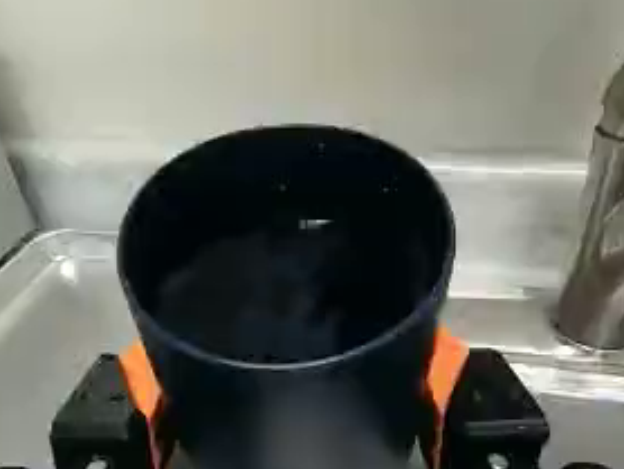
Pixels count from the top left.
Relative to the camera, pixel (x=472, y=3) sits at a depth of 38.3 cm.
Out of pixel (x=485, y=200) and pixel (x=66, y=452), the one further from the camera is pixel (x=485, y=200).
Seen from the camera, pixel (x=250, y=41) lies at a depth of 43.1 cm.
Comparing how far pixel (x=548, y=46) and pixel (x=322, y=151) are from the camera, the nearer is pixel (x=322, y=151).
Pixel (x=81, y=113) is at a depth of 50.2 cm.
